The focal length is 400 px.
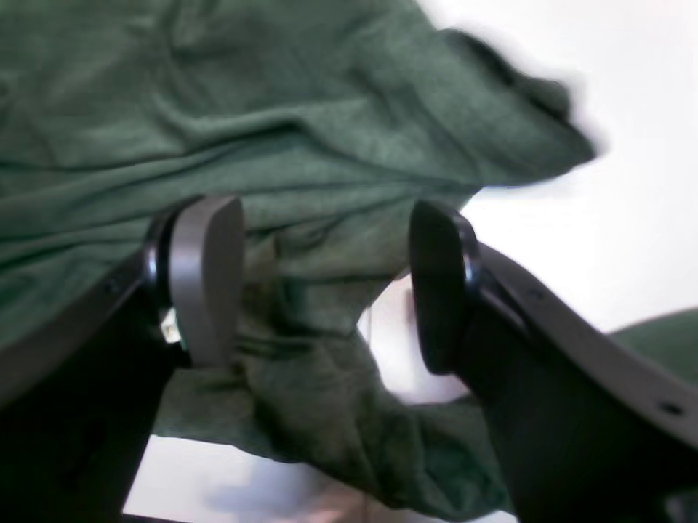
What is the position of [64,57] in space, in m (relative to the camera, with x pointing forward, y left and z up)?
(0.211, 0.160, 0.114)

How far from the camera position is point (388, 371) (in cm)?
17.9

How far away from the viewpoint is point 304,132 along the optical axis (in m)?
0.191

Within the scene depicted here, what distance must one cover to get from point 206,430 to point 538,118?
0.199 m

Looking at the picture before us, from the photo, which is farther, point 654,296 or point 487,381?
point 654,296

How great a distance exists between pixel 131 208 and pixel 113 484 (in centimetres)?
14.7

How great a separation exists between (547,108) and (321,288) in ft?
0.398

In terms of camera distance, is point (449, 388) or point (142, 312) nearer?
point (142, 312)

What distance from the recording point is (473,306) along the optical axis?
8.5 cm

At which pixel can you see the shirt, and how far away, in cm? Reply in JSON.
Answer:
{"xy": [307, 291], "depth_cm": 17.1}

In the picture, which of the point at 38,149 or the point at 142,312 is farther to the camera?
the point at 38,149

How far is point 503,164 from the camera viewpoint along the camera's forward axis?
7.03 inches

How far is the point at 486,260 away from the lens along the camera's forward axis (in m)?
0.089

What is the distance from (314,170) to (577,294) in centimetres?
12.9

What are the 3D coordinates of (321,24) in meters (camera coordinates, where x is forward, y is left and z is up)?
(0.189, 0.014, 0.113)

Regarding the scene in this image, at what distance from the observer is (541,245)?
0.185 m

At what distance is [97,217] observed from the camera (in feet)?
0.614

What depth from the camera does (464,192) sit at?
188 mm
